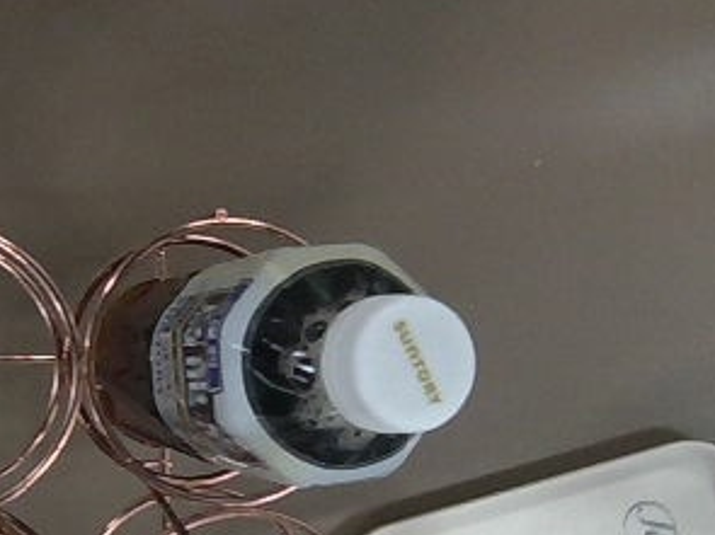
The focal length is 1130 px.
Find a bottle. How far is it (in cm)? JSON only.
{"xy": [289, 369], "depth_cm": 29.6}
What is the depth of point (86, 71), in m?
0.487
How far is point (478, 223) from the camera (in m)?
0.526
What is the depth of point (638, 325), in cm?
54.7
